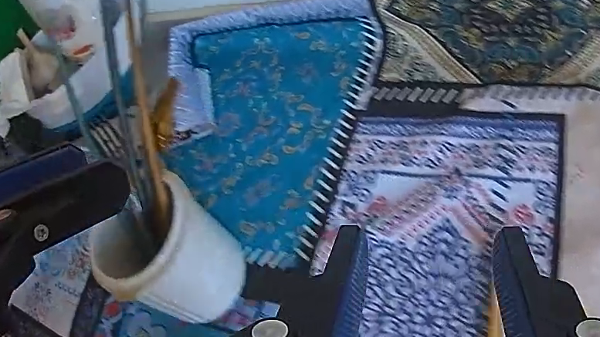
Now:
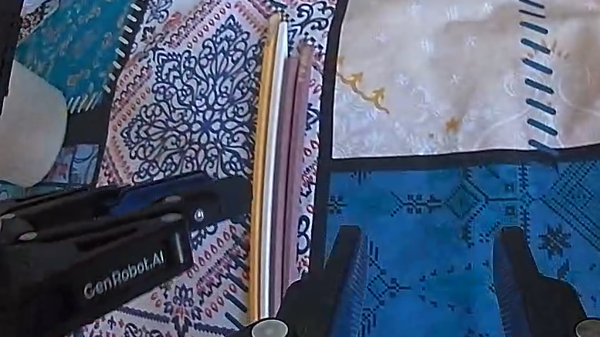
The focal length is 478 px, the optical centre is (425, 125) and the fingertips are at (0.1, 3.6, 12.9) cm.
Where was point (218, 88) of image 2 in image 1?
[440, 287]
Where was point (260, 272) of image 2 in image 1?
out of view
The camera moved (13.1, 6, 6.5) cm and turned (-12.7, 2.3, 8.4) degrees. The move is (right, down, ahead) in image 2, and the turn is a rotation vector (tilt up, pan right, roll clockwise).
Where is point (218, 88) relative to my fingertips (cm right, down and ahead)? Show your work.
In image 1: (440, 287)
Lens distortion: too large to triangulate
Estimated depth ~ 26.4 cm
Right of the camera ~ -12.3 cm
Down from the camera ~ -2.2 cm
Offset = (right, down, depth) - fingertips = (-12.3, -2.2, 26.4) - (0.1, 3.6, 12.9) = (-12.4, -5.8, 13.5) cm
If I closed now, would that point be between the fingertips? no
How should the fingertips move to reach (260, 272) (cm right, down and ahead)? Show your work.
In image 1: out of view, so can't triangulate
Estimated depth ~ 21.0 cm
Right of the camera ~ -7.8 cm
Down from the camera ~ 7.0 cm
Offset = (right, down, depth) - fingertips = (-7.8, 7.0, 21.0) - (0.1, 3.6, 12.9) = (-7.9, 3.4, 8.1) cm
If I closed now, would that point be between the fingertips? no
